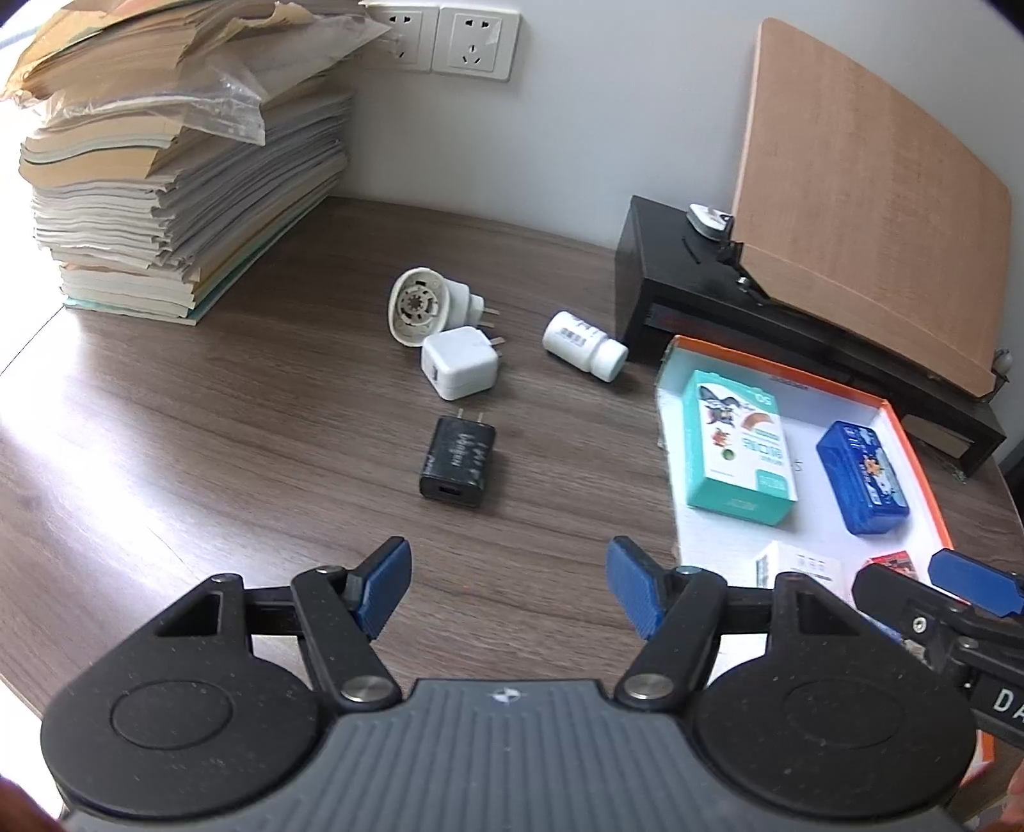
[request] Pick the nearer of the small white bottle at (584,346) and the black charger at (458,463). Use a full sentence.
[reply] In the comparison between the small white bottle at (584,346) and the black charger at (458,463), the closer to the camera is the black charger.
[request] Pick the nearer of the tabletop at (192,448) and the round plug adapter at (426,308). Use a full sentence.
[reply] In the comparison between the tabletop at (192,448) and the round plug adapter at (426,308), the closer to the camera is the tabletop.
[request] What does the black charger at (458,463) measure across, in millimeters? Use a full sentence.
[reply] A gripper closing on the black charger at (458,463) needs an opening of about 34 millimeters.
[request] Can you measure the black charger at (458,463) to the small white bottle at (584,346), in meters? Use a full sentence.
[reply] The black charger at (458,463) and the small white bottle at (584,346) are 0.137 meters apart.
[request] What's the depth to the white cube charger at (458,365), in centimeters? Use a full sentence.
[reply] The depth of the white cube charger at (458,365) is 29.6 centimeters.
